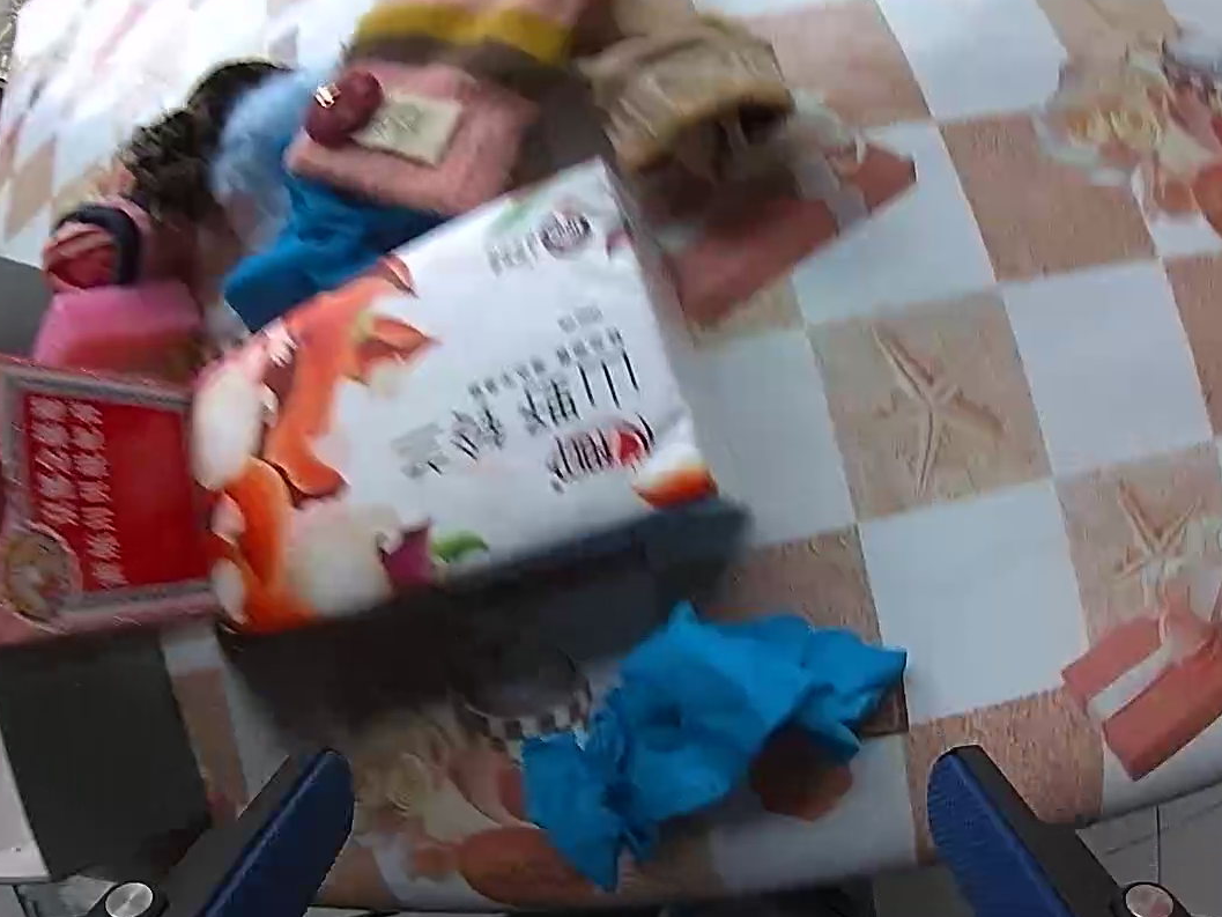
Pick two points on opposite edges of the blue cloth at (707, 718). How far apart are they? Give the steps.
Physical size ≈ 4.2 cm
Opposite edges: (660, 627), (742, 783)
Size in pixels = √((742 − 660)² + (783 − 627)²) = 176 px
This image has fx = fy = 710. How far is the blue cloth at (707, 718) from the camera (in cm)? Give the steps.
Distance from the camera = focal length × physical size / size in pixels = 710 × 4.2 / 176 = 16.9 cm
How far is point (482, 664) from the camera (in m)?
0.231
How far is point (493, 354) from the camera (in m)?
0.156
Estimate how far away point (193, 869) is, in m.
0.070
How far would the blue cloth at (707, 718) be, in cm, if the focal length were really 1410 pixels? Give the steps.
Distance from the camera = focal length × physical size / size in pixels = 1410 × 4.2 / 176 = 33.6 cm
